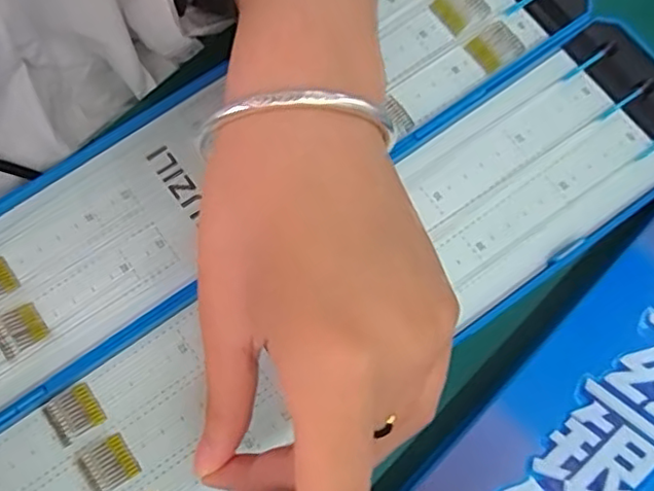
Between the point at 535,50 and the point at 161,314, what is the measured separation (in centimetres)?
23.0

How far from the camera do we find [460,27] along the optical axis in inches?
13.54

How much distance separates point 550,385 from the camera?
265 millimetres

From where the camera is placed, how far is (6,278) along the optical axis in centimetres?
27.0

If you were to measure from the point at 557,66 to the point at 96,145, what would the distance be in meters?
0.235

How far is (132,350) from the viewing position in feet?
0.882

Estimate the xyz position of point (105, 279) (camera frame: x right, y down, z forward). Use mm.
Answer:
(-104, 16, 278)

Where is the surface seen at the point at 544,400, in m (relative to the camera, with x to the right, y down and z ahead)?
(0.086, 0.064, 0.262)

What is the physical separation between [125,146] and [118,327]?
91 mm

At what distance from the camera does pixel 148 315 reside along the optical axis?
275mm

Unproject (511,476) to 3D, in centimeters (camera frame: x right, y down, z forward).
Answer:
(7.1, 9.2, 25.1)

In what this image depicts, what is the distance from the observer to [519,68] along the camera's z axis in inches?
13.40

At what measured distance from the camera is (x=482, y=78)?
1.109ft

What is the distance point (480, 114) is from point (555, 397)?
0.464 feet

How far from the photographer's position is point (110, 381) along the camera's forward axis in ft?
0.862

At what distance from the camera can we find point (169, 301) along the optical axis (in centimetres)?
27.8
